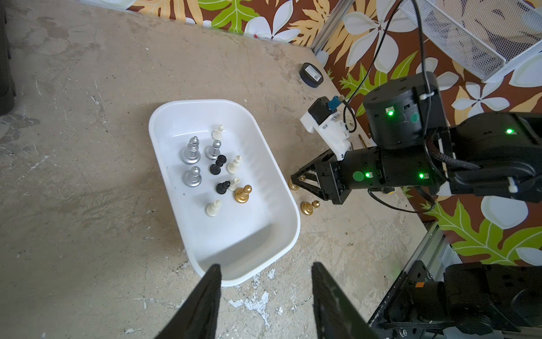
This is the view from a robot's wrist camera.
How far away from the fingertips is the storage box at (x=234, y=243)? 210 mm.
